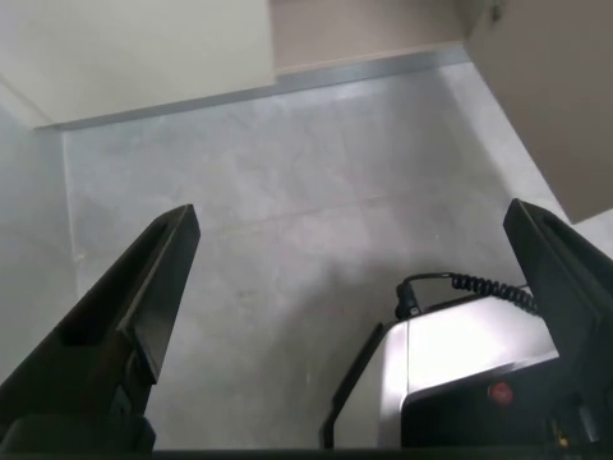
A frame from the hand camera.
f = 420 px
[request] How far away does the spot at 353,226 sit from the point where this was shot (centimeters)? No need to be exact.
[reply] 82 centimetres
[request] Which is at a greater distance from the camera, the spot at 129,38 or the spot at 381,216?
[reply] the spot at 381,216
[request] If I'm looking through this camera, how far away is the spot at 491,408 (centimeters)? No need to be exact.
[reply] 52 centimetres
[request] Which is nearest the camera out of the spot at 73,230 and the spot at 531,110?
[reply] the spot at 531,110
